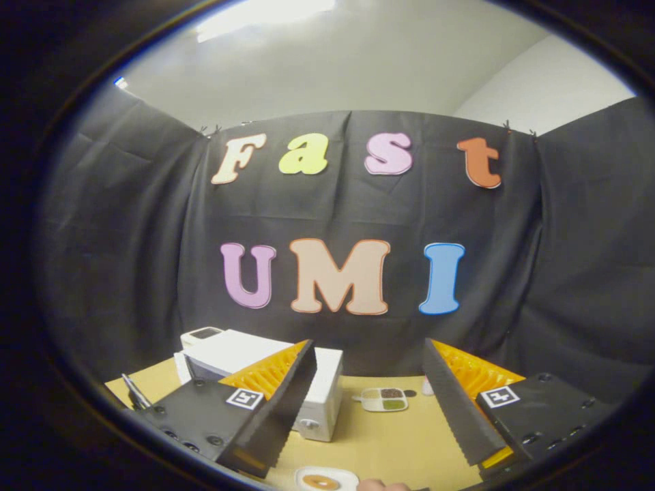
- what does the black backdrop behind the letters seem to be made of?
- fabric
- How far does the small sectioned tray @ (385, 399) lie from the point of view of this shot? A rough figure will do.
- 577 millimeters
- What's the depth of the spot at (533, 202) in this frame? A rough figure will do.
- 593 millimeters
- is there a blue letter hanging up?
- yes, the i
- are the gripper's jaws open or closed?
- open
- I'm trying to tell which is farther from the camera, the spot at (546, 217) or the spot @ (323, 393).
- The spot at (546, 217)
